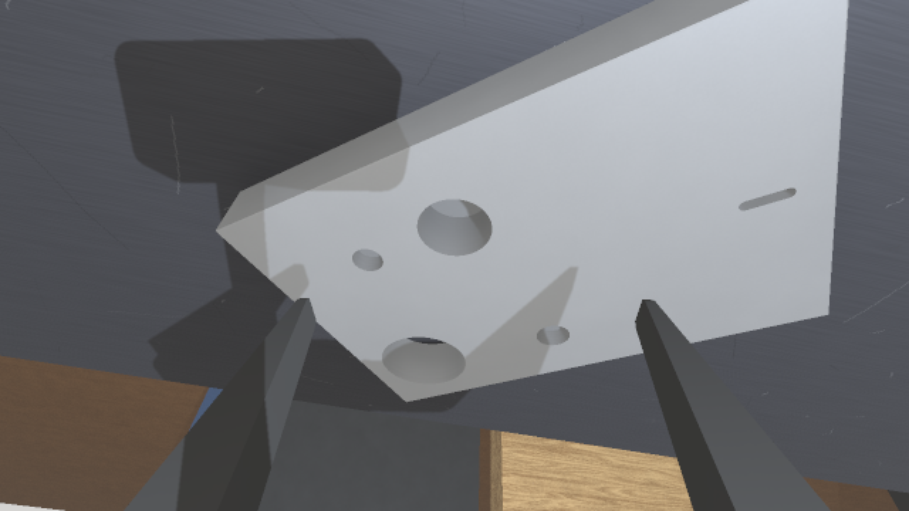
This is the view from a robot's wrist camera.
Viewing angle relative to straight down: 45 degrees
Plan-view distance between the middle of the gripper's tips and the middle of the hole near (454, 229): 0.8 centimetres
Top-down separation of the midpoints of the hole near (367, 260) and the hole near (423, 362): 7.1 centimetres
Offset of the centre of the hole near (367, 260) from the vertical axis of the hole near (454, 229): 3.8 centimetres
